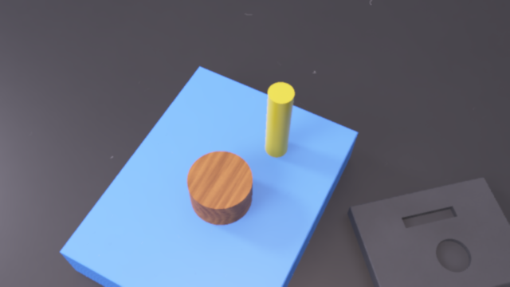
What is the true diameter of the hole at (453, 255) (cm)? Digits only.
1.8
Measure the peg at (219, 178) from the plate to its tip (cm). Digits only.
1.9
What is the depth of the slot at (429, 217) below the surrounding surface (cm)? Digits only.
0.4
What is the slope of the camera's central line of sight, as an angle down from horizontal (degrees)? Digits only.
58
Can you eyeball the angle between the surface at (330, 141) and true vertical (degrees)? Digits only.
90
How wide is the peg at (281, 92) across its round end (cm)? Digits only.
1.2
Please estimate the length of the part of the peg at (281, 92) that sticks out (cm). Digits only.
4.7
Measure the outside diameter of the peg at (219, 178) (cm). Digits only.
3.1
